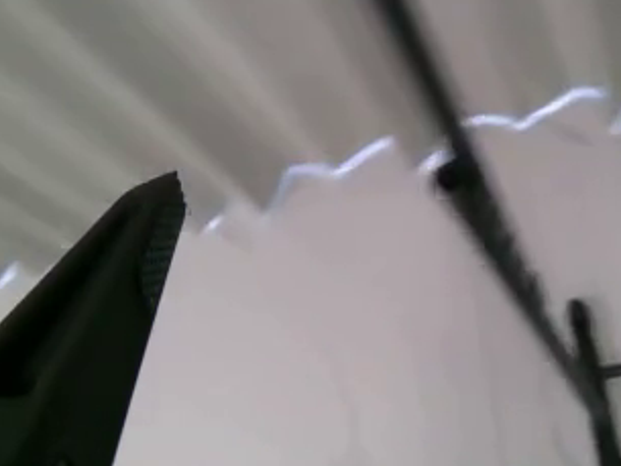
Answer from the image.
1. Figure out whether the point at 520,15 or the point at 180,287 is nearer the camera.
the point at 520,15
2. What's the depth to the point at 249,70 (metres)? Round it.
1.2 m
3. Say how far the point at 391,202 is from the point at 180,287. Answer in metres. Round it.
0.5 m
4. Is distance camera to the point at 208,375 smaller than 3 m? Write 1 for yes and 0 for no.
1
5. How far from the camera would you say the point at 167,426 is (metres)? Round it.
1.4 m
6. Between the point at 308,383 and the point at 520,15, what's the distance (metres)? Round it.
0.8 m
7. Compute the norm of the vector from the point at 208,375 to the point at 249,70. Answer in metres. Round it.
0.6 m
